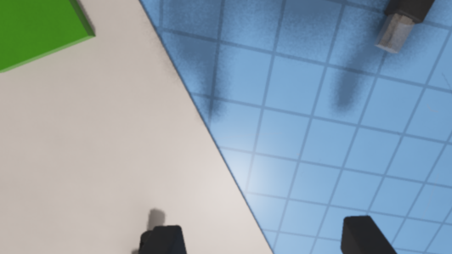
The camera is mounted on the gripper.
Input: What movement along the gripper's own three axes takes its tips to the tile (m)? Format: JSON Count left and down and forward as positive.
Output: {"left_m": 0.109, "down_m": -0.088, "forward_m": 0.058}
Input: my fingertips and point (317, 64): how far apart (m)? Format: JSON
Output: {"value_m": 0.097}
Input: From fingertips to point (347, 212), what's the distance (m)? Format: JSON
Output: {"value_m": 0.101}
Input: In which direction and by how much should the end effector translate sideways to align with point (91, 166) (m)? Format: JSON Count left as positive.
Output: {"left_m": 0.109}
